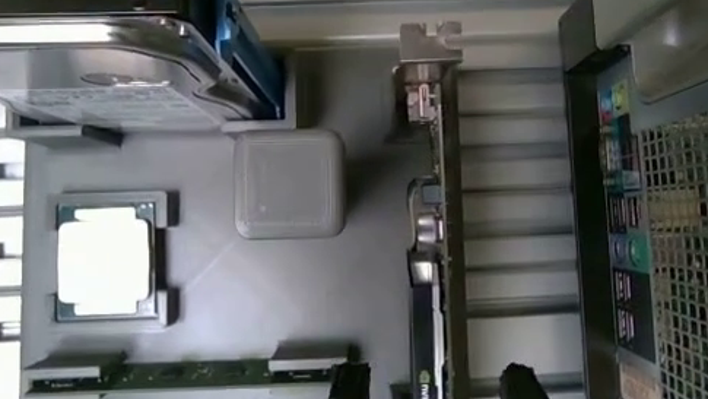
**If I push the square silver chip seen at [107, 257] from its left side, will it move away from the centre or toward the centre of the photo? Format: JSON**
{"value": "toward the centre"}

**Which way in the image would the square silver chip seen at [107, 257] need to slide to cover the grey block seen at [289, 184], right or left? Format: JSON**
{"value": "right"}

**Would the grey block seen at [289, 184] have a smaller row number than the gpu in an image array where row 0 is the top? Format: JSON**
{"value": "yes"}

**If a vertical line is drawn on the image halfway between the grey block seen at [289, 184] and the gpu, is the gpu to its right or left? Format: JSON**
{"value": "right"}

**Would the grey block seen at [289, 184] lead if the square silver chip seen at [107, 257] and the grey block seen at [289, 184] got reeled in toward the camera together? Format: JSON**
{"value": "yes"}

